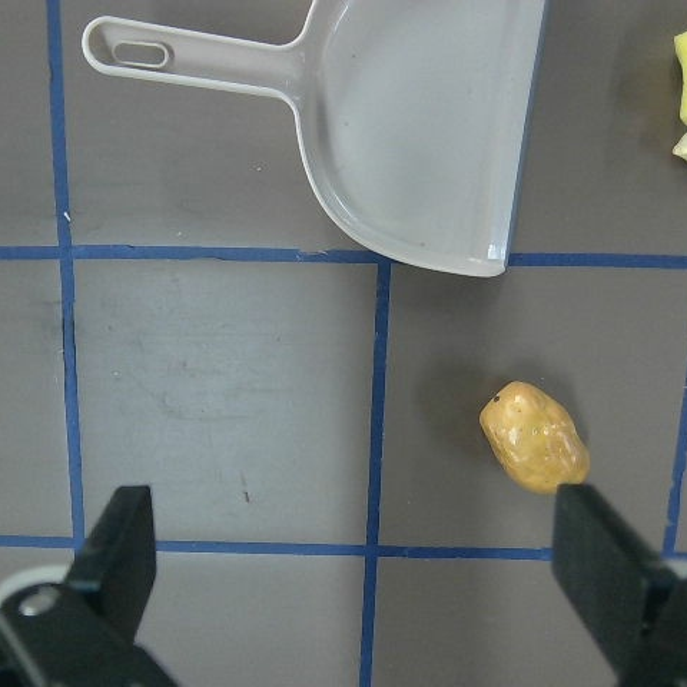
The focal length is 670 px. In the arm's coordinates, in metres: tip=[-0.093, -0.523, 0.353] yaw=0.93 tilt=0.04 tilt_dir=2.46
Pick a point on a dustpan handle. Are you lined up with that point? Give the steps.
Dustpan handle: at (129, 49)
Going straight down, the gripper lands at: (330, 315)
Error right in the picture ≈ -0.123 m
Error up in the picture ≈ 0.175 m
Picture right, in the arm's axes = (cos(yaw), sin(yaw)) = (cos(0.93), sin(0.93)) = (0.598, 0.802)
Picture up, in the arm's axes = (-sin(yaw), cos(yaw)) = (-0.802, 0.598)
Move = error right × picture right + error up × picture up = -0.123 × (0.598, 0.802) + 0.175 × (-0.802, 0.598) = (-0.214, 0.006) m
Target = tip + move = (-0.093, -0.523) + (-0.214, 0.006) = (-0.307, -0.517) m
Length of the move = √((-0.214)² + 0.006²) = 0.214 m
Lined up (within 0.02 m)? 0.214 ≥ 0.02, so no
